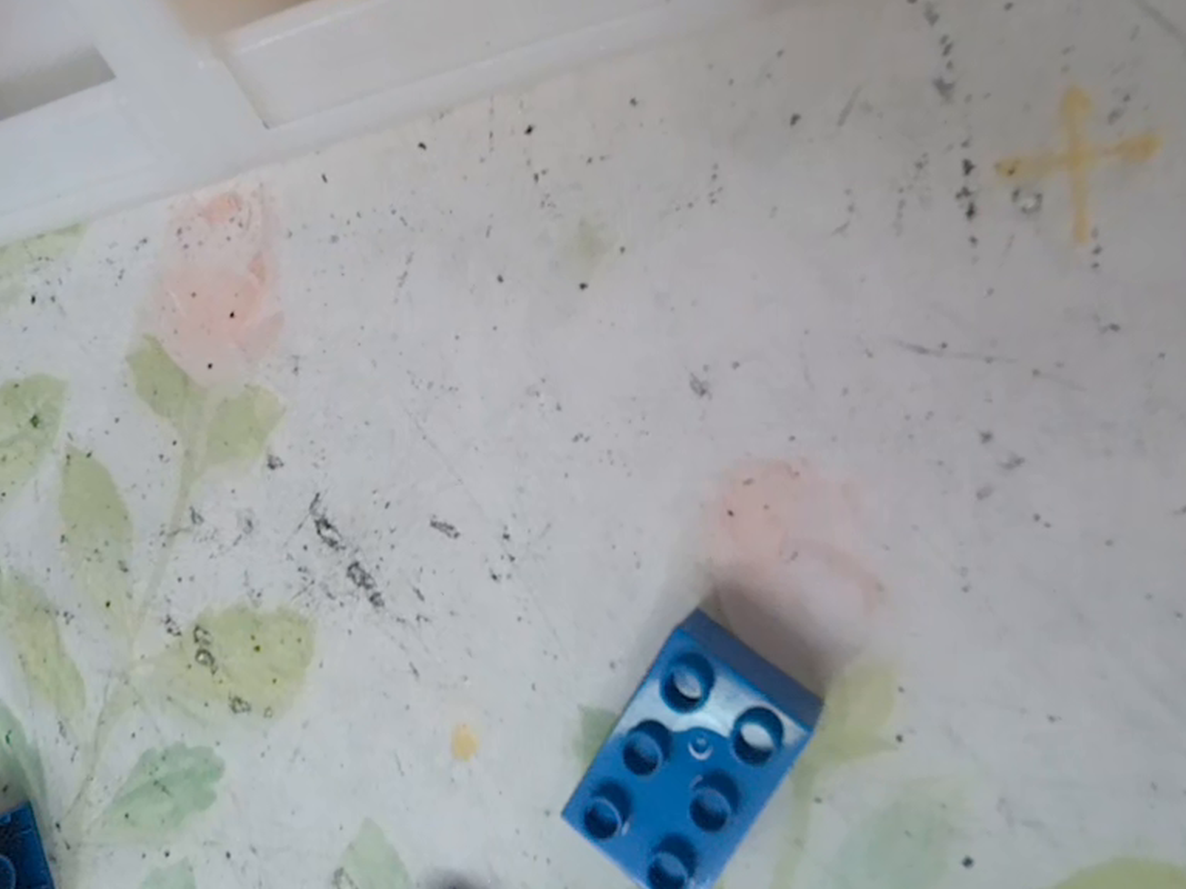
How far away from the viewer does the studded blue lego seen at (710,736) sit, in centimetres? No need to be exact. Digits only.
21

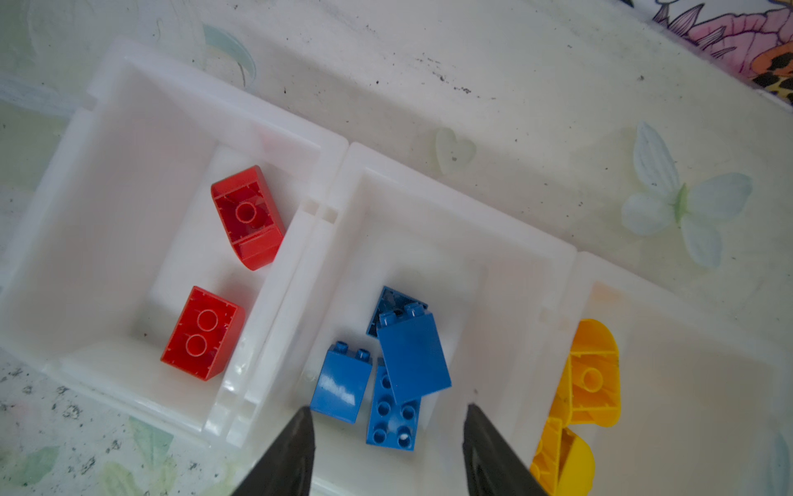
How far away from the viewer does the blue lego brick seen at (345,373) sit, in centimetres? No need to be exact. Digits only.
18

